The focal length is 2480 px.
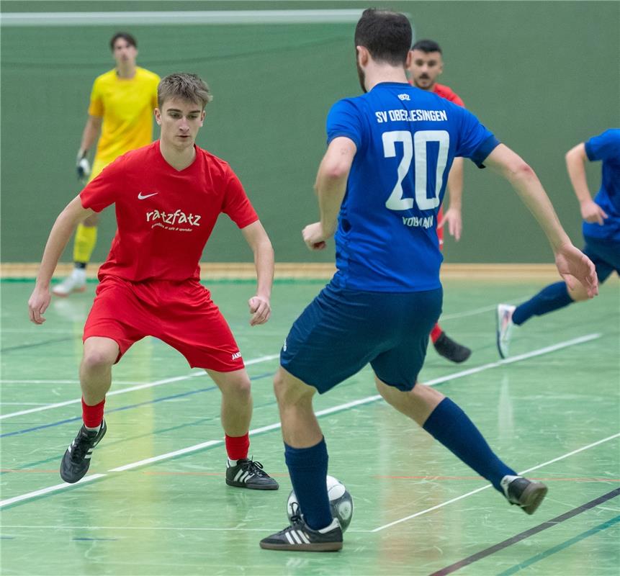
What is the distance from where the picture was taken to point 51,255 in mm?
10906

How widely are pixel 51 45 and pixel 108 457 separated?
58.9 feet

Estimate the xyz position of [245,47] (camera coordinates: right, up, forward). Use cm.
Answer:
(-76, 285, 2925)

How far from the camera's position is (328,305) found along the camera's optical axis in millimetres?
8828

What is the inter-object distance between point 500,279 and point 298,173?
2.69m

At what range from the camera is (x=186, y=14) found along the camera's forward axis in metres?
27.6

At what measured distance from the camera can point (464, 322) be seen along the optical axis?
22.3 meters

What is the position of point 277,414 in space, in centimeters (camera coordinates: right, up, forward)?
(-19, -75, 1470)

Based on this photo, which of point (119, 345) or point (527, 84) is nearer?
point (119, 345)

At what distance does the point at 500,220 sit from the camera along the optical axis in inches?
1179

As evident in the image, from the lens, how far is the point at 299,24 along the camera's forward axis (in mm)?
29000

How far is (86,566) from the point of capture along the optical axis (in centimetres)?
895

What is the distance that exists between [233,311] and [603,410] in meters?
9.60

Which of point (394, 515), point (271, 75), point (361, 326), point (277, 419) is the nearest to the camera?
point (361, 326)

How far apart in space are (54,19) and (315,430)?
19.3 meters

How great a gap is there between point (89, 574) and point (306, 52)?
20.4m

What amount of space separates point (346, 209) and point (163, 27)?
71.1 ft

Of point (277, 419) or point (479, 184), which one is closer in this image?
point (277, 419)

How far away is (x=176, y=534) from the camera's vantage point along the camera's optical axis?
9766 millimetres

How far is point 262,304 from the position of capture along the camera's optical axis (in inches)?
400

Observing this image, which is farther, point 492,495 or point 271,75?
point 271,75

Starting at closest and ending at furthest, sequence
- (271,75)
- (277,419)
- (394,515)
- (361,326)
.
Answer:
(361,326), (394,515), (277,419), (271,75)

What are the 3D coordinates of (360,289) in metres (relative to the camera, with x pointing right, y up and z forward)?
(0.18, 0.00, 8.79)
